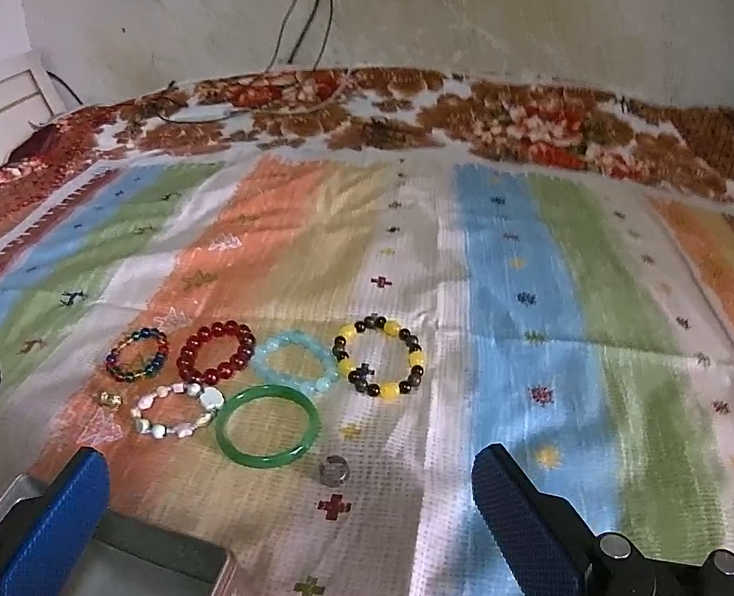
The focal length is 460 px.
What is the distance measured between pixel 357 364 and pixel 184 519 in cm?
17.6

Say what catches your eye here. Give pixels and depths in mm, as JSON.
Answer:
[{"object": "striped cloth", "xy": [522, 305], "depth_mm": 413}]

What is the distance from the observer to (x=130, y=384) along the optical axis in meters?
0.337

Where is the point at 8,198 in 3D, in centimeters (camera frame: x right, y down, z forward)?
(-71.4, -22.2, 69.8)

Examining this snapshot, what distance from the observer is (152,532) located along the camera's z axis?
17.4 centimetres

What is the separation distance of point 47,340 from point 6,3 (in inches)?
49.61

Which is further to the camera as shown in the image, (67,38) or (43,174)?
(67,38)

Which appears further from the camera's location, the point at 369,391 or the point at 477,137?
the point at 477,137

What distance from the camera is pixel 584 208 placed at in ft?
1.948

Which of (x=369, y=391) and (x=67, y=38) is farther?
(x=67, y=38)

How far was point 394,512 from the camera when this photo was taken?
0.819 ft

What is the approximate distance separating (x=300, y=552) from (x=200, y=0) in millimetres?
1181

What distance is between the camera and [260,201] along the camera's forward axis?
59.9 cm

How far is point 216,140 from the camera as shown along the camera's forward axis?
855mm

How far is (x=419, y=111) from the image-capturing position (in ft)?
2.833

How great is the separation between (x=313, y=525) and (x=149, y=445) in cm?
13.6

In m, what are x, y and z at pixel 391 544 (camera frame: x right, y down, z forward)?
(0.018, 0.138, 0.231)

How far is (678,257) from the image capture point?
1.649 feet
